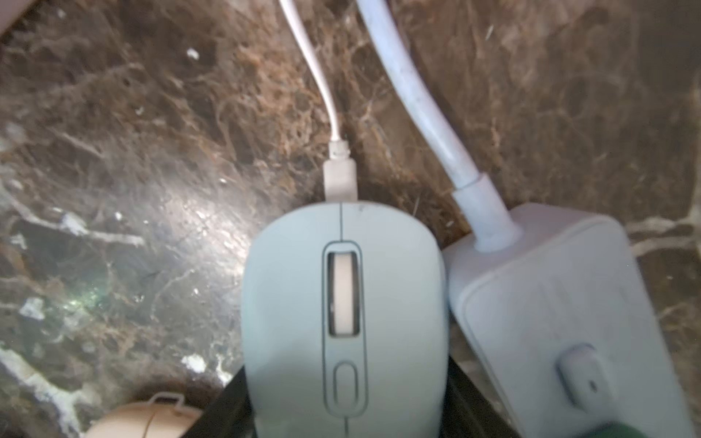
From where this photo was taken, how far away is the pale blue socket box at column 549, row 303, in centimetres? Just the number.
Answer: 6.2
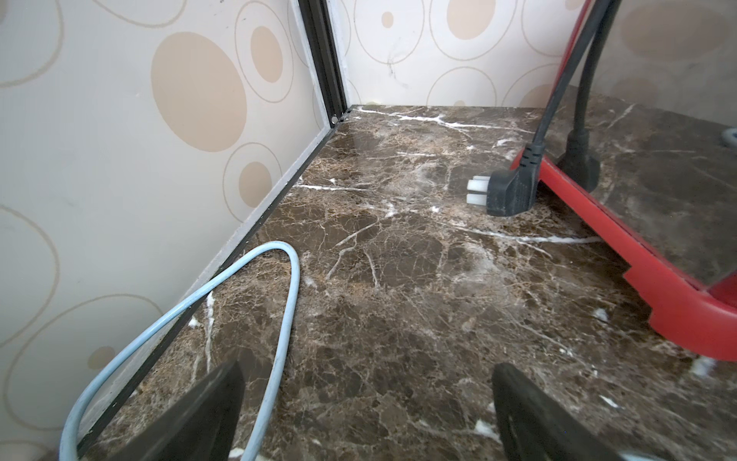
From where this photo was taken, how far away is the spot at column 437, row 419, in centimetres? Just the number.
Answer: 14.8
